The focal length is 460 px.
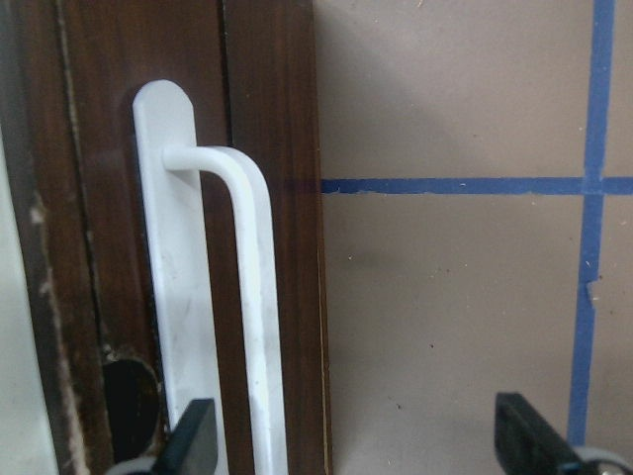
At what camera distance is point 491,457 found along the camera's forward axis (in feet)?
0.99

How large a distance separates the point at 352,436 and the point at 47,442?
25.0 cm

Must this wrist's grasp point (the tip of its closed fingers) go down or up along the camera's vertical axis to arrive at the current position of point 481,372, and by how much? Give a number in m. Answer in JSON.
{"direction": "down", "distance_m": 0.029}

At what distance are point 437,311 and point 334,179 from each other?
10.9cm

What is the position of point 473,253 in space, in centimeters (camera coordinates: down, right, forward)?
(1.2, 9.3, 28.2)

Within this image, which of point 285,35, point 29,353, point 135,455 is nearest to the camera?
point 29,353

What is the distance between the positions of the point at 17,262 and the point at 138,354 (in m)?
0.05

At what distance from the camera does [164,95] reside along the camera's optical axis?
0.15 m

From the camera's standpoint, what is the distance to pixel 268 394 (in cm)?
15.5

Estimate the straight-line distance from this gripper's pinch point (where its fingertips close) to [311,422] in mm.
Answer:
155

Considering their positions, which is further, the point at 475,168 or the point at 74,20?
the point at 475,168

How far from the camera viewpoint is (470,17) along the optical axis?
10.20 inches

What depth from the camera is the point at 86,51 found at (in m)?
0.12

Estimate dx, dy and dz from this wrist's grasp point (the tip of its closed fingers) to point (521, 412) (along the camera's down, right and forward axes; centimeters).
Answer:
(-1.0, 4.6, -3.0)

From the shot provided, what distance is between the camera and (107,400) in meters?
0.13

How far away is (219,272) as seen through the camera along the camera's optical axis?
0.595ft

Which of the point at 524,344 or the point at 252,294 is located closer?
the point at 252,294

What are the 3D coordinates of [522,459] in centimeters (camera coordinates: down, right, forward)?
(6.2, 5.5, 12.6)

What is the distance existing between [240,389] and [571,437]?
21.5 centimetres

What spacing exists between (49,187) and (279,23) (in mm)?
165

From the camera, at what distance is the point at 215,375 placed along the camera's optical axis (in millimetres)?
175

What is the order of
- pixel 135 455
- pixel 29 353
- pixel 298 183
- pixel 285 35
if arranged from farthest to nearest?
pixel 298 183 → pixel 285 35 → pixel 135 455 → pixel 29 353

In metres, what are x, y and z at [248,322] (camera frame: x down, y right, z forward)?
(0.029, -0.024, 0.152)

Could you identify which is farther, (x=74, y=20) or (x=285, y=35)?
(x=285, y=35)

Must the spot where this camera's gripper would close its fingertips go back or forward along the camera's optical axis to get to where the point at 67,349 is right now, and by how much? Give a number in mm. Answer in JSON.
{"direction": "back", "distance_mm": 40}

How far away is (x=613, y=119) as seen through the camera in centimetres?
24.4

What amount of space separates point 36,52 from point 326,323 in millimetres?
248
